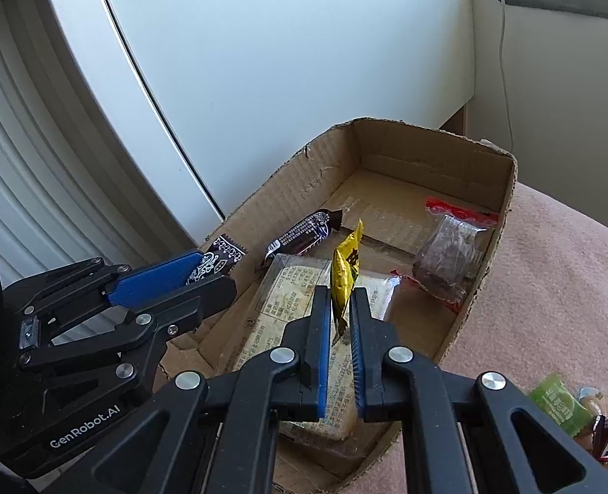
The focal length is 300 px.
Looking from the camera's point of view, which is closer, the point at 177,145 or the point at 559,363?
the point at 559,363

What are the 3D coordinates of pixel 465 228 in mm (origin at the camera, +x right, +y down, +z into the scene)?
(105, -11, 178)

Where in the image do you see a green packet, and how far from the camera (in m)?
(555, 405), 0.118 m

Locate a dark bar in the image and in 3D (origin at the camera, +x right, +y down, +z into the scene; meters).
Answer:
[305,231], at (0.001, -0.012, 0.230)

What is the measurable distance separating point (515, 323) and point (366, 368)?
16.0 centimetres

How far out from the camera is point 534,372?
144 millimetres

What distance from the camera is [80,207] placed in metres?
0.31

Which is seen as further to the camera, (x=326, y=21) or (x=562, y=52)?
(x=562, y=52)

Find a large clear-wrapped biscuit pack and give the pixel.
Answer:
(290, 297)

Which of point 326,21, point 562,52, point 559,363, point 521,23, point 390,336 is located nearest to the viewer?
point 390,336

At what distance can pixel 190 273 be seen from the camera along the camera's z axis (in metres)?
0.15

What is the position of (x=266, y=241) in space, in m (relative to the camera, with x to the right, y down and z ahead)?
(-0.032, -0.004, 0.254)

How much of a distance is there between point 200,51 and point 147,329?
22.3 cm

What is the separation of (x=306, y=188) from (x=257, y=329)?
5.62 inches

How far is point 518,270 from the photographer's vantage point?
190 millimetres

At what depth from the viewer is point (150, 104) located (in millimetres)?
203

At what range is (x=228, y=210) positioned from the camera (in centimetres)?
31.3

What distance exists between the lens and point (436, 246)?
0.18 metres

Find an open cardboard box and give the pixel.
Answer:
(432, 159)

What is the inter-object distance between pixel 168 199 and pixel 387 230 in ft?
0.64

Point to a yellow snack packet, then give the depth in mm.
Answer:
(346, 268), 119 mm

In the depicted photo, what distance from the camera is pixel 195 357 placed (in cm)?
21.6
